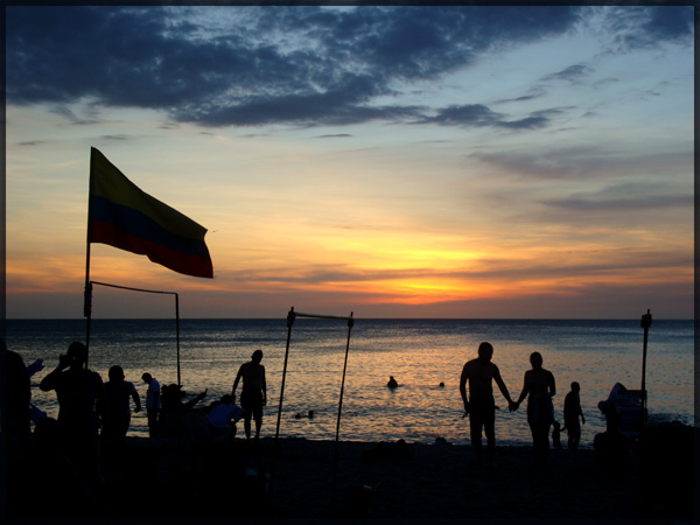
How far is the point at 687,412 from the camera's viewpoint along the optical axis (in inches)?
1273

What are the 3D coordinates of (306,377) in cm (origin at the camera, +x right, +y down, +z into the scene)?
(-348, 913, 5128)

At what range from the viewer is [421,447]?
594 inches

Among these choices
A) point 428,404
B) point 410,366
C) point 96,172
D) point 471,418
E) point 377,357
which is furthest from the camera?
point 377,357

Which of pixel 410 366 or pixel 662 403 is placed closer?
pixel 662 403

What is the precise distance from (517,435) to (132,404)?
1893cm

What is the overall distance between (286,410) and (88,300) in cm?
2519

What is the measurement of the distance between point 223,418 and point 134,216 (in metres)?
3.99

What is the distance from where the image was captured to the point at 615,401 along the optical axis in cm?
1172

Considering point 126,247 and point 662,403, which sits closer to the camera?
point 126,247

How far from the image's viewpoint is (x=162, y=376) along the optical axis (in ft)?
174

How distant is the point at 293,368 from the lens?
6116cm

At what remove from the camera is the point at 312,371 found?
56812 mm

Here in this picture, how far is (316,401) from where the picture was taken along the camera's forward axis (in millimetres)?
35906

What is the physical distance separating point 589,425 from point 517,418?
2985 mm

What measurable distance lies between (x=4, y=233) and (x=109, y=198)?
2.38 meters

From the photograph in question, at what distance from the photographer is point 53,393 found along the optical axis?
3534cm

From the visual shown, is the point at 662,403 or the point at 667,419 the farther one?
the point at 662,403

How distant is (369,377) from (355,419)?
22.8 metres

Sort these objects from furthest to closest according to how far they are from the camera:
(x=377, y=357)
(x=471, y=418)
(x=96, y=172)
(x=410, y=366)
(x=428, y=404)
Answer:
(x=377, y=357) > (x=410, y=366) > (x=428, y=404) > (x=471, y=418) > (x=96, y=172)

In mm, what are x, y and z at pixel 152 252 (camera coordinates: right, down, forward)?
(-2767, -139, 9031)

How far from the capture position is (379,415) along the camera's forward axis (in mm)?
30828

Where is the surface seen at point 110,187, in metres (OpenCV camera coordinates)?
(-3.20, -1.00, 8.61)
